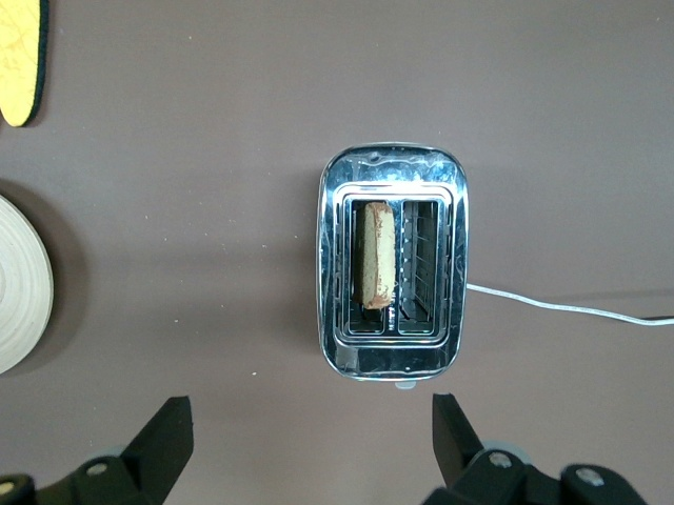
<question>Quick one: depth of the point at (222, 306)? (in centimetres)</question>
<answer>Its depth is about 60.7 centimetres.</answer>
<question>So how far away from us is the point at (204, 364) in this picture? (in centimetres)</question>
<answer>Estimated at 61.8 centimetres.</answer>
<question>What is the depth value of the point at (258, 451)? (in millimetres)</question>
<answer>I'd estimate 634 millimetres.</answer>
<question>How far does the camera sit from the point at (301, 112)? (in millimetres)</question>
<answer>I'd say 574 millimetres.</answer>
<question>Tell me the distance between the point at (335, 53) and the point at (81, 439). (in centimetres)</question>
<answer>About 70.0 centimetres, straight-line.</answer>
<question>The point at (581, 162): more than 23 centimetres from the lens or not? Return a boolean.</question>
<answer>true</answer>
